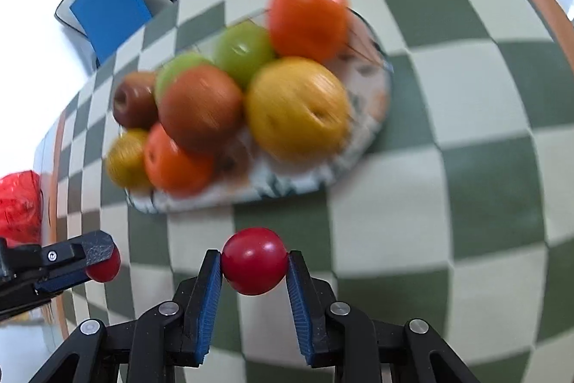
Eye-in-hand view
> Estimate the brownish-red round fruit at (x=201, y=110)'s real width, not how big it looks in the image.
4.9 cm
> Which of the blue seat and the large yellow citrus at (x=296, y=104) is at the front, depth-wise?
The large yellow citrus
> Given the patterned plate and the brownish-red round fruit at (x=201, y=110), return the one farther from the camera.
The patterned plate
